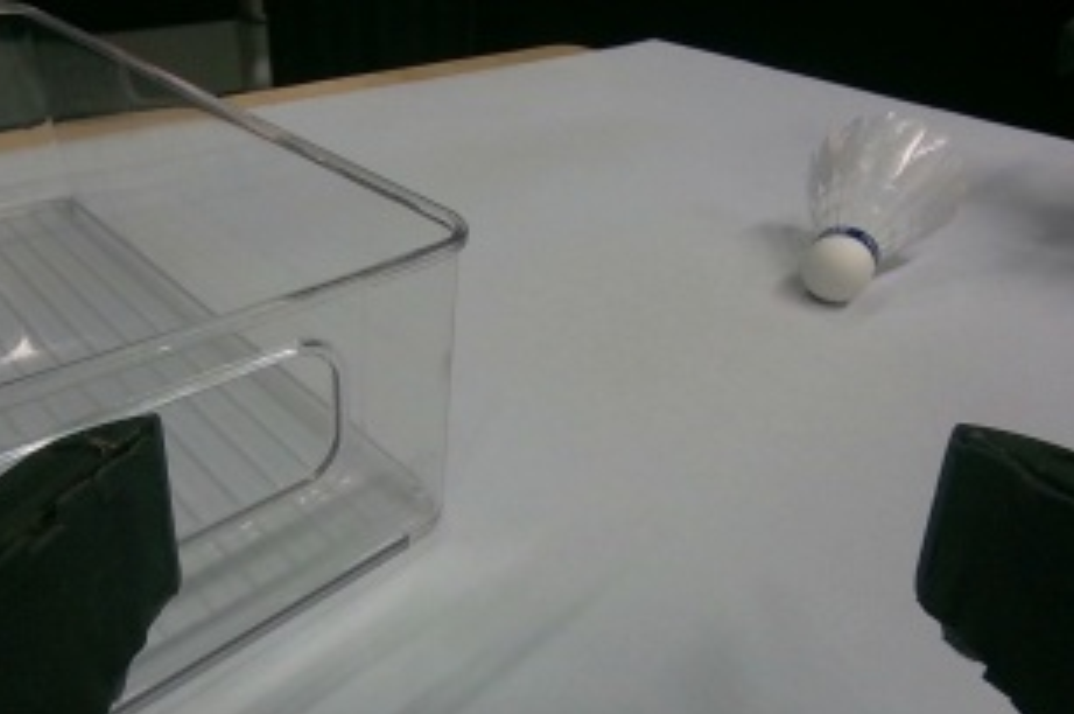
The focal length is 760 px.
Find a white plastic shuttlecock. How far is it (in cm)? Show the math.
Location: (886, 183)
Edge pixels: (815, 237), (941, 136)
Span in the image = sqrt((941 - 815)^2 + (237 - 136)^2) = 161 px
Physical span ≈ 6.7 cm
Distance = focal length * physical span / span in the image = 760 * 6.7 / 161 = 31.6 cm
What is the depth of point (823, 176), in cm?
32.1
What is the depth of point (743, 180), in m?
0.410
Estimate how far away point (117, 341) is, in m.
0.250
